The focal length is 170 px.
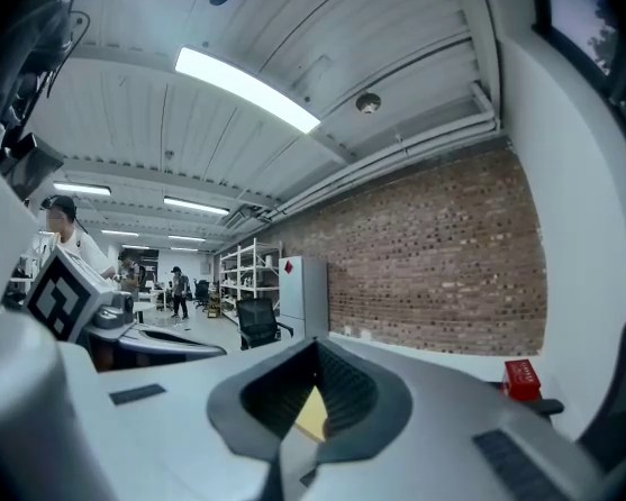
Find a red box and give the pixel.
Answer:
[523, 379]

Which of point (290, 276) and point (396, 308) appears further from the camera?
point (290, 276)

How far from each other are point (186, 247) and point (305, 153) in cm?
461.0

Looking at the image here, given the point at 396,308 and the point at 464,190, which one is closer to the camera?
the point at 464,190

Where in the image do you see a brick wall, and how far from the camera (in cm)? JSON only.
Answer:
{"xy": [439, 265], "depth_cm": 147.6}

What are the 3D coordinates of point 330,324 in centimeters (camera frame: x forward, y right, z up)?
(242.2, 26.6, -110.6)

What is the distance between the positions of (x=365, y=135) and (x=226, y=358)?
2288 millimetres

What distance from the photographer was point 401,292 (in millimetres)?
1741

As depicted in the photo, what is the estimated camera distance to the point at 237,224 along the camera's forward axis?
3803 millimetres

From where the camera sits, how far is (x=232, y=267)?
462.7cm

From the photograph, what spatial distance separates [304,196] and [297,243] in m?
0.965

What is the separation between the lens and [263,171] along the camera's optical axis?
2.322 m

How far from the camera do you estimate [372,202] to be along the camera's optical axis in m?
2.097

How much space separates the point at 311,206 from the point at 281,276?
1.355 m

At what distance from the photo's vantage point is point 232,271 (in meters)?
3.892

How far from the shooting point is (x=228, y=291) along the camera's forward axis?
15.785 feet

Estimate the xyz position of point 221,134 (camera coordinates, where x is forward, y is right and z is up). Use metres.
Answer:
(1.602, -1.042, 1.326)

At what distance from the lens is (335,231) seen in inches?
98.91

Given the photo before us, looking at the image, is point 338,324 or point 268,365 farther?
point 338,324
